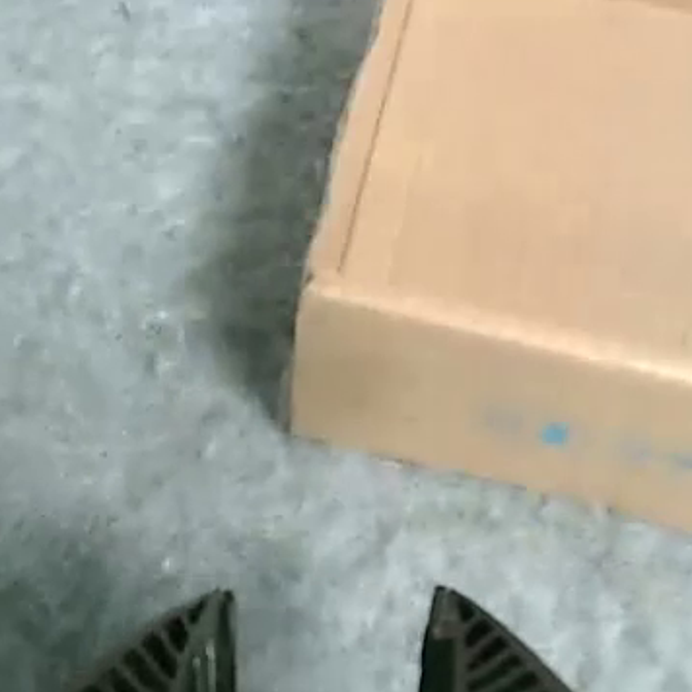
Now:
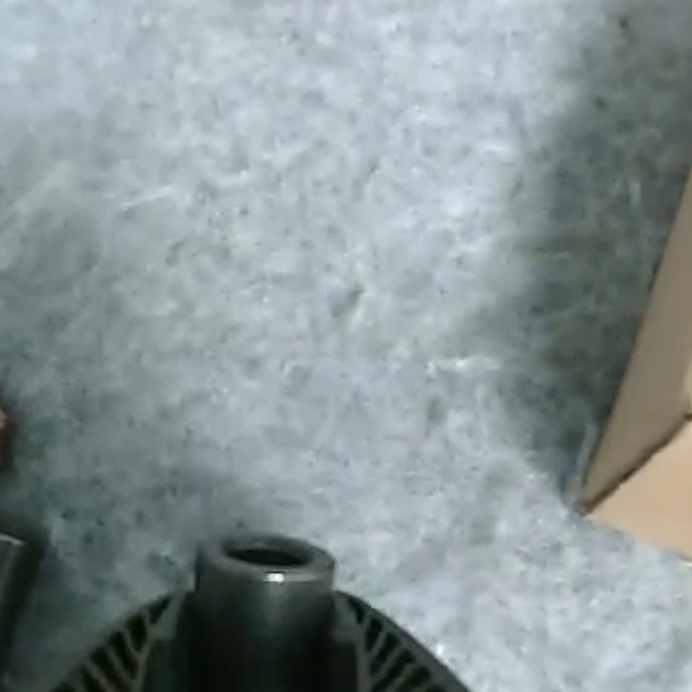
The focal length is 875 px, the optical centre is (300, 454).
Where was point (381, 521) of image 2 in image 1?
[111, 463]
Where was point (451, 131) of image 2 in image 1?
[157, 128]
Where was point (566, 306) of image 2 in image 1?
[267, 263]
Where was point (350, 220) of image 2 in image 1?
[69, 212]
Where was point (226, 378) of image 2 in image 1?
out of view
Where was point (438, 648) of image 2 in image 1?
[169, 566]
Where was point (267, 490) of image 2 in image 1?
[0, 448]
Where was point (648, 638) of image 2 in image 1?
[357, 531]
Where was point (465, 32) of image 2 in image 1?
[167, 48]
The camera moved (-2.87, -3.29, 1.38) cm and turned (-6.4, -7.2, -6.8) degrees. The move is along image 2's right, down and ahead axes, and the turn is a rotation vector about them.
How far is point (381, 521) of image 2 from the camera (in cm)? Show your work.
In image 1: (111, 463)
Lens distortion: small
Corrected for the turn = (111, 463) rotated by (6.4, 7.2, 6.8) degrees = (229, 350)
Shift in y = 350 - 521 = -171 px
Pixels from centre = 350 - 454 = -104 px
Depth = (focal length * move down - pixels from centre * move ahead) / shift = (875 * (-3.29) - (-104) * 1.38) / (-171) = (-2878.75 - (-143.52)) / (-171) = -2735.23 / (-171) = 16.0 cm
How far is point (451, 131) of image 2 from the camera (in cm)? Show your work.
In image 1: (157, 128)
Lens distortion: small
Corrected for the turn = (157, 128) rotated by (6.4, 7.2, 6.8) degrees = (311, 7)
Shift in x = 311 - 451 = -140 px
Pixels from centre = 311 - 300 = 11 px
Depth = (focal length * move right - pixels from centre * move ahead) / shift = (875 * (-2.87) - 11 * 1.38) / (-140) = (-2511.25 - 15.18) / (-140) = -2526.43 / (-140) = 18.0 cm
